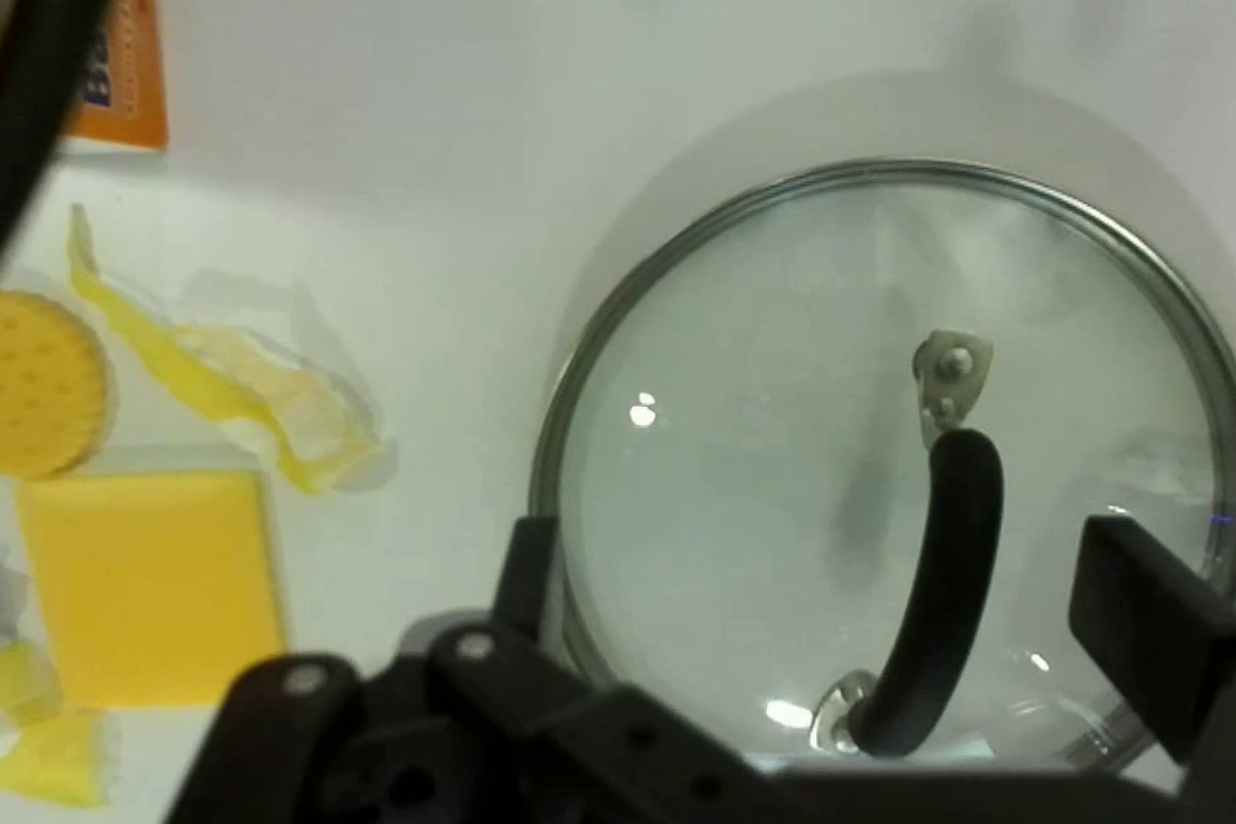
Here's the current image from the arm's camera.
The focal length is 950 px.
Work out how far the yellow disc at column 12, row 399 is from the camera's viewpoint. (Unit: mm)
Around 246 millimeters.

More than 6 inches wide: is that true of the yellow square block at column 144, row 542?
No.

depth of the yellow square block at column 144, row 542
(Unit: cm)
Around 25.4 centimeters.

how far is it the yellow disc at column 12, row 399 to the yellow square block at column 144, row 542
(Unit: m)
Around 0.049 meters.

